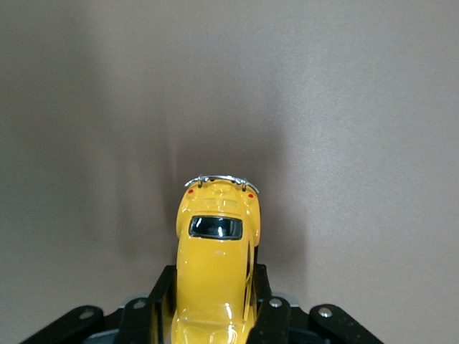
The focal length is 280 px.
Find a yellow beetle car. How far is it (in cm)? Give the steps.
Pixel: (219, 211)
Edges: (177, 258), (253, 262)
Size in the image = √((253 - 177)² + (262 - 258)²) = 76 px
Real size ≈ 3.7 cm
Distance from the camera = focal length × real size / size in the image = 280 × 3.7 / 76 = 13.6 cm
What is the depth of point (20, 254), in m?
0.19
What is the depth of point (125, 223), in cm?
17.6
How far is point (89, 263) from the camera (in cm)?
18.2
